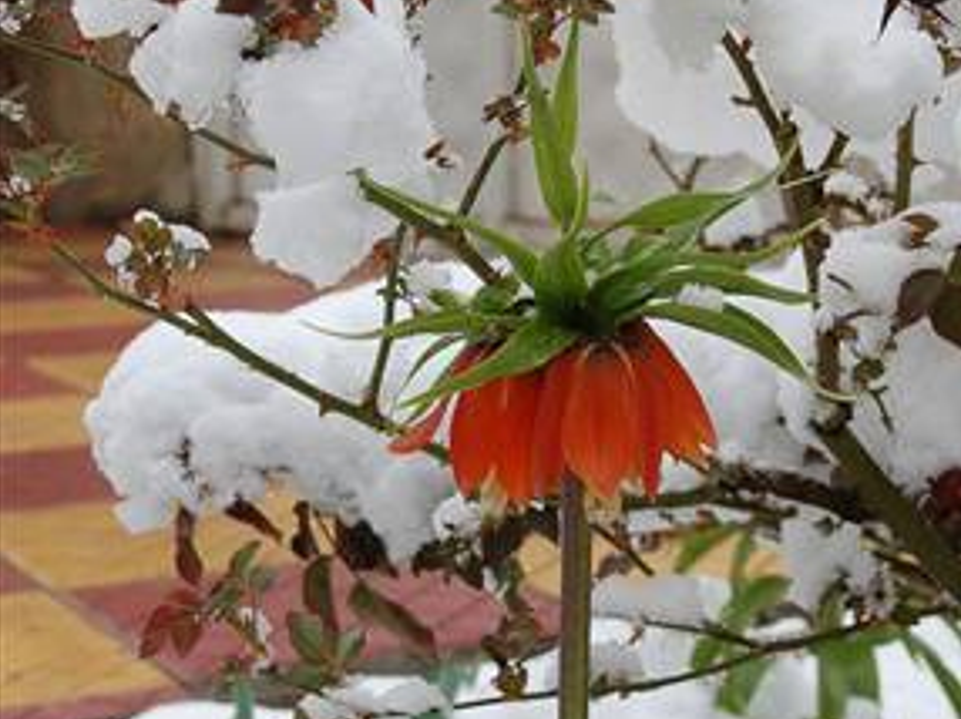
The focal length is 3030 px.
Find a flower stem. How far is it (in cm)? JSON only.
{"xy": [572, 680], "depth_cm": 154.4}
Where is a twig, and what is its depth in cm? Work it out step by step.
Pixel: (216, 337)
Edges: (52, 250), (371, 421)
Size in the image = √((371 - 52)² + (421 - 250)²) = 362 px
True size ≈ 19.7 cm
Depth = focal length × true size / size in the image = 3030 × 19.7 / 362 = 164.9 cm
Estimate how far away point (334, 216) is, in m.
1.514
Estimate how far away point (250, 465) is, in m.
1.803
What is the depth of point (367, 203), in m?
1.535
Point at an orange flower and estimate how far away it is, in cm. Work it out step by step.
Pixel: (572, 421)
Edges: (391, 448), (700, 401)
Size in the image = √((700 - 391)² + (448 - 401)²) = 313 px
True size ≈ 14.4 cm
Depth = focal length × true size / size in the image = 3030 × 14.4 / 313 = 139.4 cm
